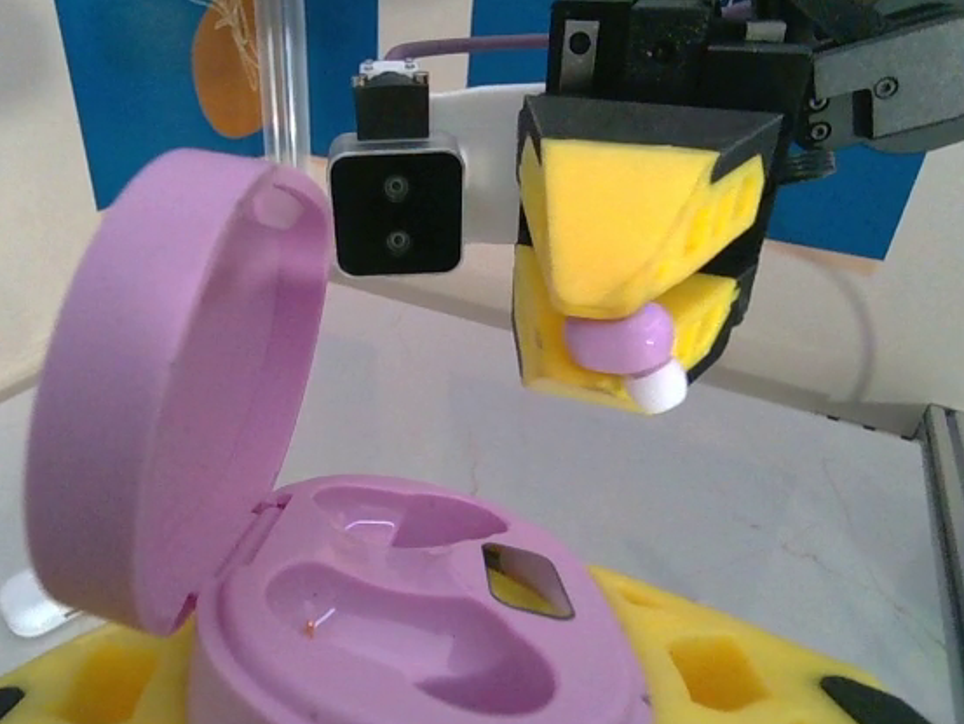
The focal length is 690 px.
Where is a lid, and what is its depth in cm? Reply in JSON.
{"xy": [138, 389], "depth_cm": 4.6}
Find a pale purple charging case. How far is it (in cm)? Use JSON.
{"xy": [340, 669], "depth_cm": 5.2}
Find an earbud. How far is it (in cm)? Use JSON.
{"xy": [630, 348], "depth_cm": 13.0}
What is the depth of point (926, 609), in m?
0.425
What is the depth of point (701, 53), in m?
0.168
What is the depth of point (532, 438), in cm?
57.1
